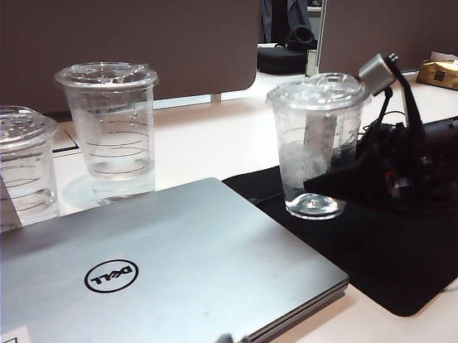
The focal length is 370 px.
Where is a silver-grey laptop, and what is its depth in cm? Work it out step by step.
Position in the image: (124, 290)
Opposite edges: (26, 330), (315, 252)
Apparent size = √((315 - 26)² + (330 - 252)²) = 299 px
True size ≈ 23.1 cm
Distance from the camera = focal length × true size / apparent size = 370 × 23.1 / 299 = 28.6 cm
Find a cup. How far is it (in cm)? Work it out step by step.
Position in the image: (109, 94)
Opposite edges: (102, 62), (139, 193)
Apparent size = √((139 - 102)² + (193 - 62)²) = 136 px
True size ≈ 14.2 cm
Distance from the camera = focal length × true size / apparent size = 370 × 14.2 / 136 = 38.6 cm
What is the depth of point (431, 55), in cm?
118.0
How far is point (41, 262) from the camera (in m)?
0.316
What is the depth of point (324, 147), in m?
0.342
